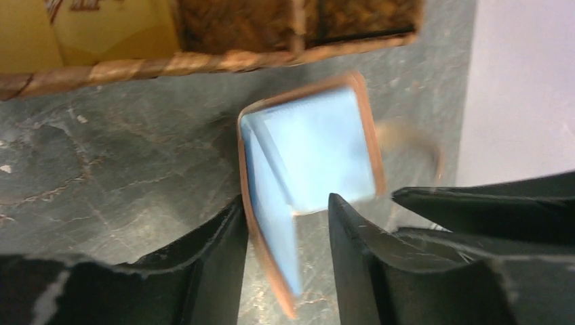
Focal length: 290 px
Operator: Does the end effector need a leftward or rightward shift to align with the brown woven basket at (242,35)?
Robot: Left
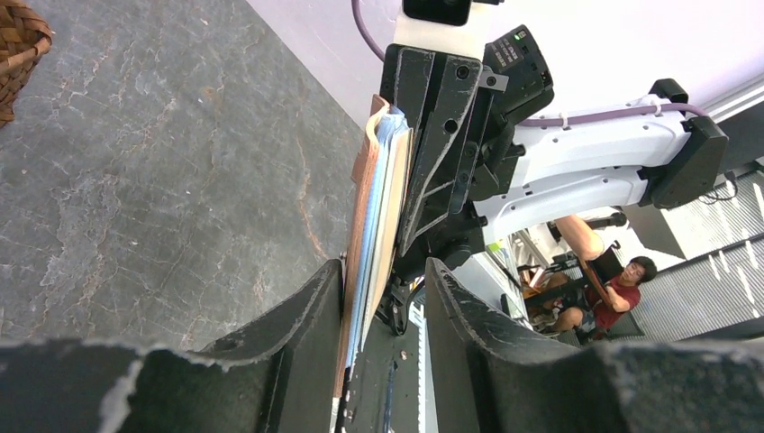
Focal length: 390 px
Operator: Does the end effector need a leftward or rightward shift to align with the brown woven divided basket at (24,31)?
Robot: Left
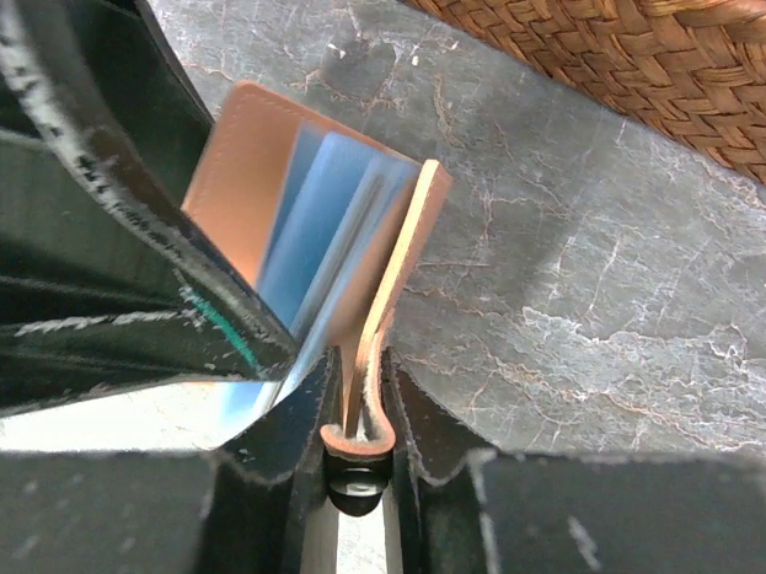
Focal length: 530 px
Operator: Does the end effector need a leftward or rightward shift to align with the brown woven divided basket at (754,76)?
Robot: Right
